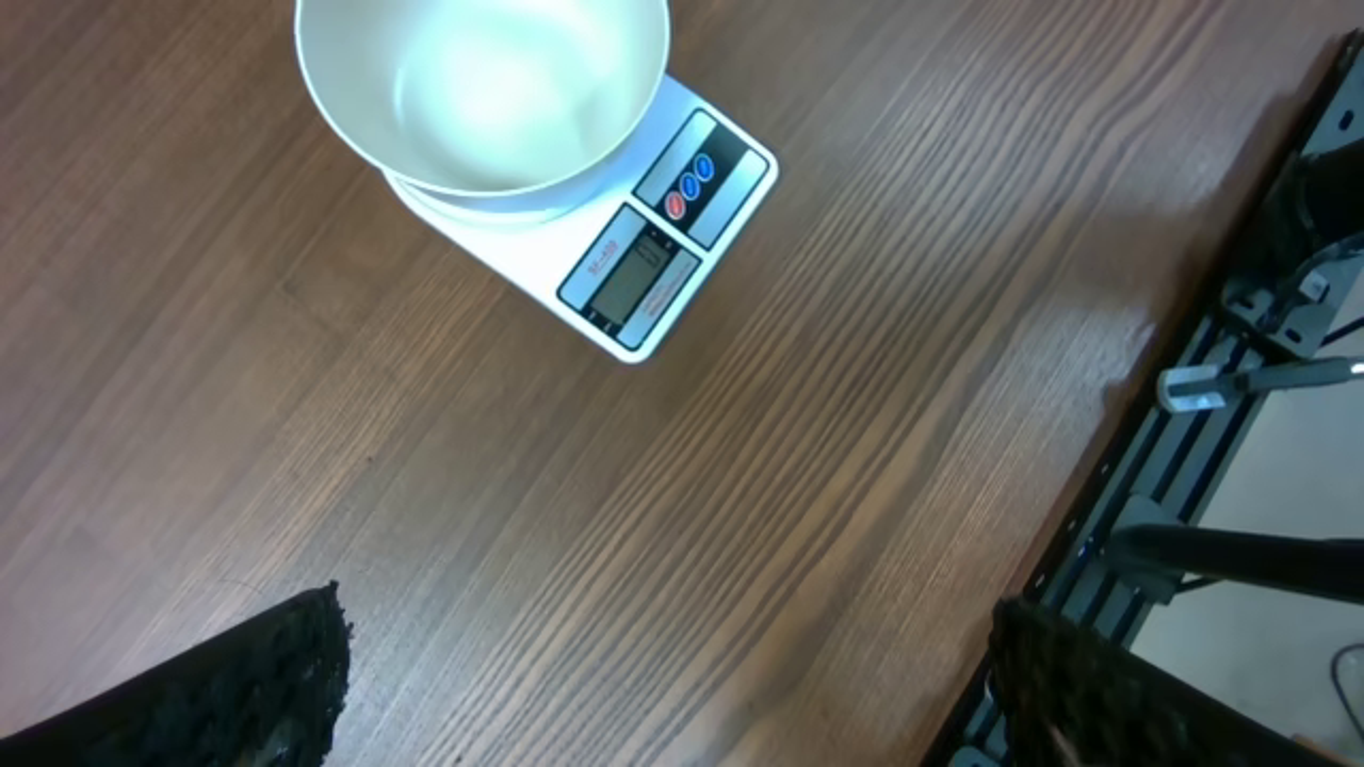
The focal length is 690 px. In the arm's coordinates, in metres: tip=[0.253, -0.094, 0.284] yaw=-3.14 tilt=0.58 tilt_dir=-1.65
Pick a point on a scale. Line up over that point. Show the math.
Scale: pixel (612, 263)
Spot straight below the gripper: (652, 509)
Offset right in the picture ≈ -0.025 m
Offset up in the picture ≈ 0.136 m
Picture right, in the arm's axes = (cos(yaw), sin(yaw)) = (cos(-3.14), sin(-3.14)) = (-1.000, -0.002)
Picture up, in the arm's axes = (-sin(yaw), cos(yaw)) = (0.002, -1.000)
Move = offset right × picture right + offset up × picture up = -0.025 × (-1.000, -0.002) + 0.136 × (0.002, -1.000) = (0.025, -0.136) m
Goal = tip + move = (0.253, -0.094) + (0.025, -0.136) = (0.278, -0.230) m
Length of the move = √(0.025² + (-0.136)²) = 0.138 m
Already lined up (within 0.02 m)? 0.138 ≥ 0.02, so no
